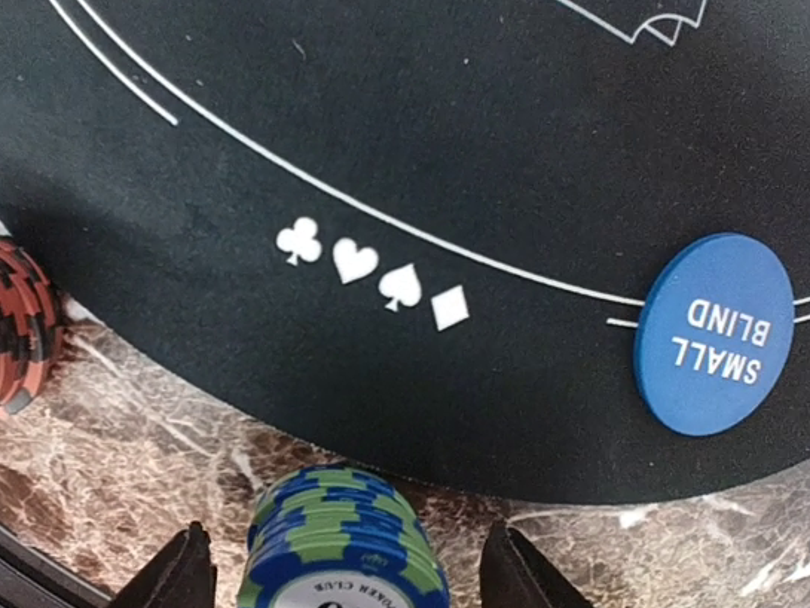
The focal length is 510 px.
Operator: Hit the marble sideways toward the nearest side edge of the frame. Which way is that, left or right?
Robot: left
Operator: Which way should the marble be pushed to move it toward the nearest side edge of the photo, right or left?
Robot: left
